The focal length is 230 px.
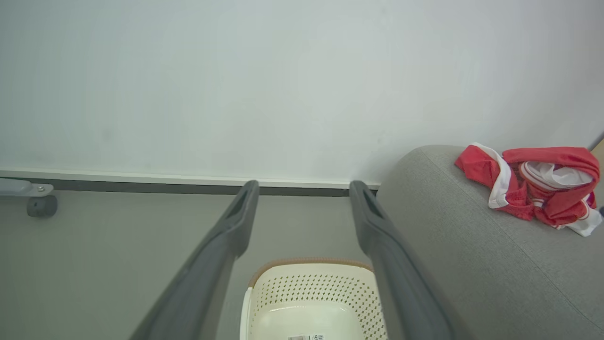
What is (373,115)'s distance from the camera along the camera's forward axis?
0.680 m

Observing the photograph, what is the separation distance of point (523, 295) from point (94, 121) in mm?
940

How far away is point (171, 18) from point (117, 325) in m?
0.614

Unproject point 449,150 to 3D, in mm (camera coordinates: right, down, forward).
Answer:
(392, -81, 603)

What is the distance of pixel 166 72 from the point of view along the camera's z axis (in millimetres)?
490

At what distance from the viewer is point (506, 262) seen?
0.397 meters

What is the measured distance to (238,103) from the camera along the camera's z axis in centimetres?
57.1

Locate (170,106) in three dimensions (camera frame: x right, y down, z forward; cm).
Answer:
(-31.9, -17.8, 53.7)

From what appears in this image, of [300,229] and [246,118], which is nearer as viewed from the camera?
[246,118]

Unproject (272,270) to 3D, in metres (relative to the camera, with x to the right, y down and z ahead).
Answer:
(-0.061, 0.179, 0.451)

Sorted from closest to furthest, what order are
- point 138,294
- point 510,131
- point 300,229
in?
point 138,294
point 300,229
point 510,131

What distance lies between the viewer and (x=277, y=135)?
65.0cm

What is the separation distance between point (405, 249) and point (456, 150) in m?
0.660

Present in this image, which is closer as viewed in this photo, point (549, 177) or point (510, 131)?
point (549, 177)

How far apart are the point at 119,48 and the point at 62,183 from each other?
1.359 ft

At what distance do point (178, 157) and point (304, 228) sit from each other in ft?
1.377

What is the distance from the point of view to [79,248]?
1.659 ft

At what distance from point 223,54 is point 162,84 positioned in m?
0.157

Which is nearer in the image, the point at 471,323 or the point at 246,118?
the point at 471,323

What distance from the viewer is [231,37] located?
47.7cm

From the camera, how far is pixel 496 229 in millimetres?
427

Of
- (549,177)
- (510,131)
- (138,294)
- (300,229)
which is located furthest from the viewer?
(510,131)

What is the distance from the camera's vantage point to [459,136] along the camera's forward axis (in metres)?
0.814
